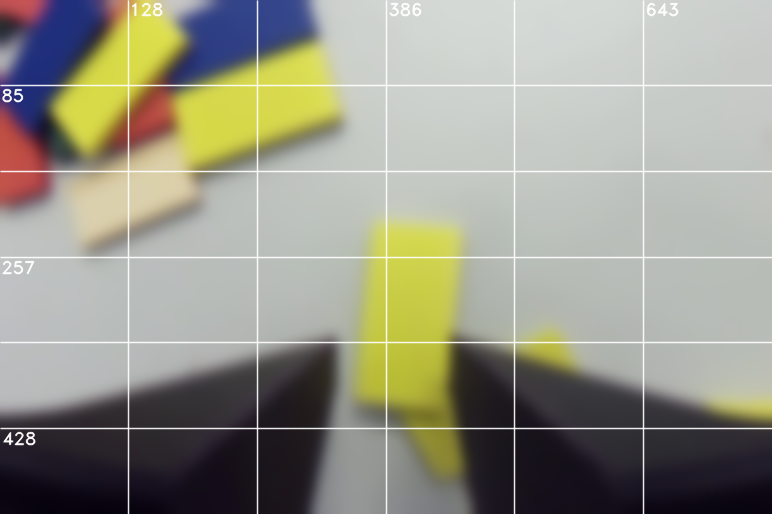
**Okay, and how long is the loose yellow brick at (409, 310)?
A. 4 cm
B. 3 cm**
A

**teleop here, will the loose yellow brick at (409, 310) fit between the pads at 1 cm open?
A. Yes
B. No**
B

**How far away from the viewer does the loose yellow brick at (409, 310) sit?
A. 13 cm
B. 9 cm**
A

